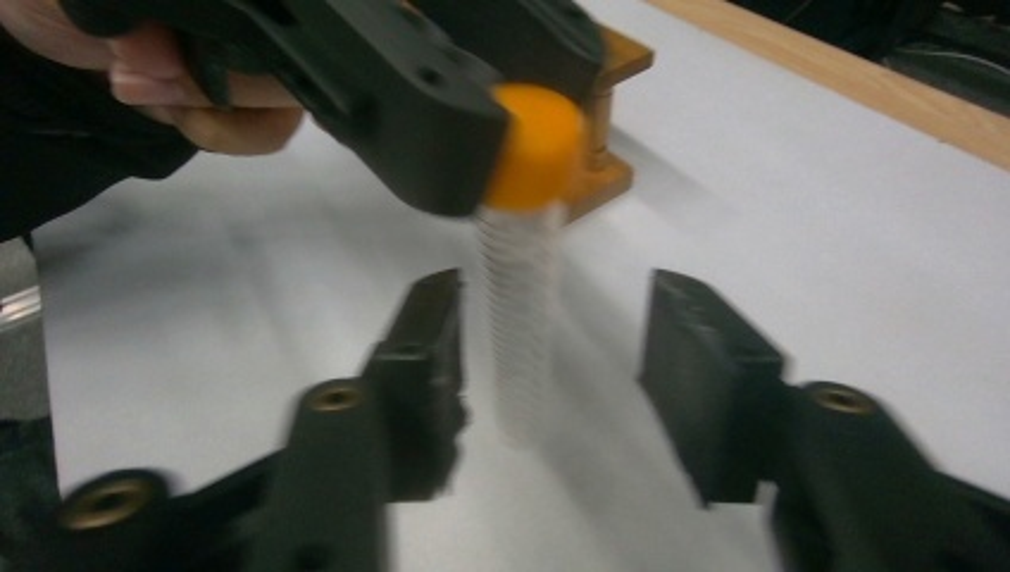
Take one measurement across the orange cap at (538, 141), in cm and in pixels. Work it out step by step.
True size ≈ 2.0 cm
Endpoints: (532, 210), (543, 89)
Apparent size = √((543 − 532)² + (210 − 89)²) = 121 px
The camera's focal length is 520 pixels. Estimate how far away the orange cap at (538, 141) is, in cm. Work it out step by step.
Depth = focal length × true size ÷ apparent size = 520 × 2.0 ÷ 121 = 8.6 cm
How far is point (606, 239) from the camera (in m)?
0.287
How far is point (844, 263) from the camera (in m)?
0.269
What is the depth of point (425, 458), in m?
0.081
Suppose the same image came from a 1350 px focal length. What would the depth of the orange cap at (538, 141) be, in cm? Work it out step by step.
Depth = focal length × true size ÷ apparent size = 1350 × 2.0 ÷ 121 = 22.3 cm
